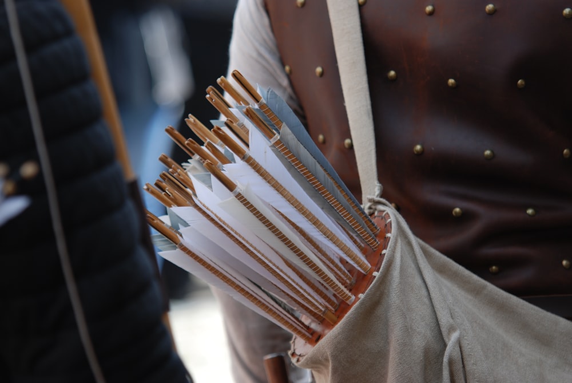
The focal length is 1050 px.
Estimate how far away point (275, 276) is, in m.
1.063
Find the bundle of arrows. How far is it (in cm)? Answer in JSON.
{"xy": [267, 214], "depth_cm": 101.2}
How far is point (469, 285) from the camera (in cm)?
109.3
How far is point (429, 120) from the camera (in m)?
1.175
